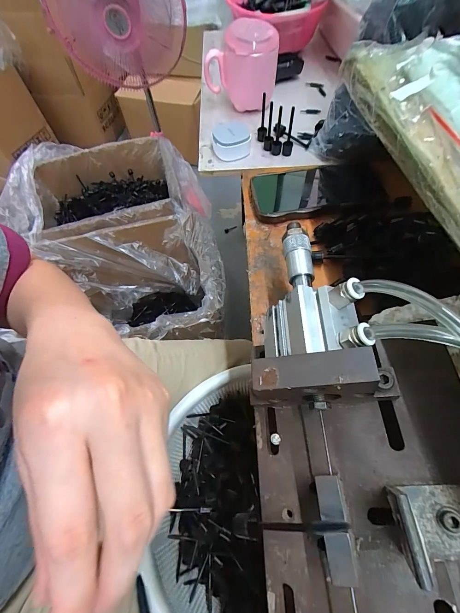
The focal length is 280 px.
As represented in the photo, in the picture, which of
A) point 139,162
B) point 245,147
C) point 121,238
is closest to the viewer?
point 245,147

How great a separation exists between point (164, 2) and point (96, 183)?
0.524 metres

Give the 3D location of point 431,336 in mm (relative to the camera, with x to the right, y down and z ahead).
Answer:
(107, 16, 149)

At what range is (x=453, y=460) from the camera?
177 mm

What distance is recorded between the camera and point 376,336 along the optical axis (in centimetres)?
16.4

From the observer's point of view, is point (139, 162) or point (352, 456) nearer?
point (352, 456)

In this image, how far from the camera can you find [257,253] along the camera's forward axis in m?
0.331

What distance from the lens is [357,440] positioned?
197mm

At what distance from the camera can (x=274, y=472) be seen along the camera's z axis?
207mm

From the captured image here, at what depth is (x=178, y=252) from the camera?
0.786 meters

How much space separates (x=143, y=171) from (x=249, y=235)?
813 millimetres

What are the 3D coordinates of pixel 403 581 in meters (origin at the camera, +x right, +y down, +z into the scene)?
(0.099, 0.157, 0.160)

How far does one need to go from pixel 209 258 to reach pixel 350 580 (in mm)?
581

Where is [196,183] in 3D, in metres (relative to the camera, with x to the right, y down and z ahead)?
(-0.120, -0.437, 0.995)

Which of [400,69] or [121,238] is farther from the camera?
[121,238]

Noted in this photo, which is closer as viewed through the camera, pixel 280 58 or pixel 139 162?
pixel 280 58

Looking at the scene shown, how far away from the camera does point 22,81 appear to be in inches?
53.29

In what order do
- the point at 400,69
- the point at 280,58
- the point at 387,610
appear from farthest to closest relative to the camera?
the point at 280,58
the point at 400,69
the point at 387,610

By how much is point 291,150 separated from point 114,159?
2.506 ft

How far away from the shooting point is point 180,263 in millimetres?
799

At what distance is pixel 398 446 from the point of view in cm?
18.8

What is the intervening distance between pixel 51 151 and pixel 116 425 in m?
1.087

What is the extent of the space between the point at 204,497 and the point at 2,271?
14.24 inches
